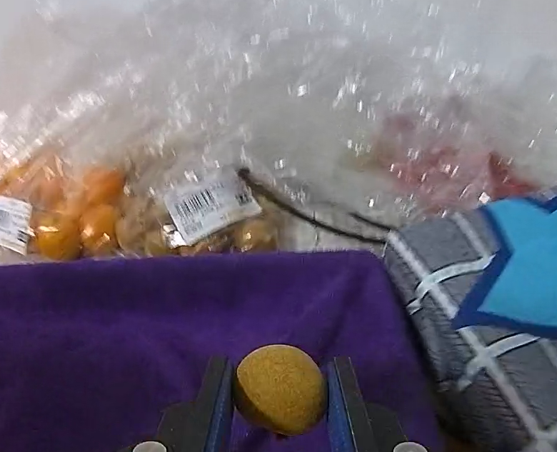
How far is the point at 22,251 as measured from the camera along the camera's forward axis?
0.909 ft

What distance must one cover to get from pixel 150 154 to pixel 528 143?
0.944 ft

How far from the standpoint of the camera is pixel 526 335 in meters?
0.16

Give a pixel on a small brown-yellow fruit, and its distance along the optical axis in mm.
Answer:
(280, 390), 108 mm

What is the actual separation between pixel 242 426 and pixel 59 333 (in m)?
0.13

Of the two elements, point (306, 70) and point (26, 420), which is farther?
point (306, 70)

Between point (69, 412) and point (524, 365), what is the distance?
21.3 cm

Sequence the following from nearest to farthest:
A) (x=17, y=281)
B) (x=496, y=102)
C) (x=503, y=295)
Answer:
(x=503, y=295) < (x=17, y=281) < (x=496, y=102)

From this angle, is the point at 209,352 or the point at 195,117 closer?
the point at 209,352

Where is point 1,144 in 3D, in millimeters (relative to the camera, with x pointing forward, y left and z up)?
(313, 232, 72)

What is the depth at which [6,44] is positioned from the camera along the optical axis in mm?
305

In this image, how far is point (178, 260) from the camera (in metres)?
0.23

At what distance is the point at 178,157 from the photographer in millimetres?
292

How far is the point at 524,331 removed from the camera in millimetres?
166

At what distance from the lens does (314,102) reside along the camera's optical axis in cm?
30.4

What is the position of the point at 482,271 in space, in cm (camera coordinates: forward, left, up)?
(19.0, -9.6, -2.0)

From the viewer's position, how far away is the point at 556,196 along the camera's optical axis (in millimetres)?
235

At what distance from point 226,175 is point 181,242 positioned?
0.05m
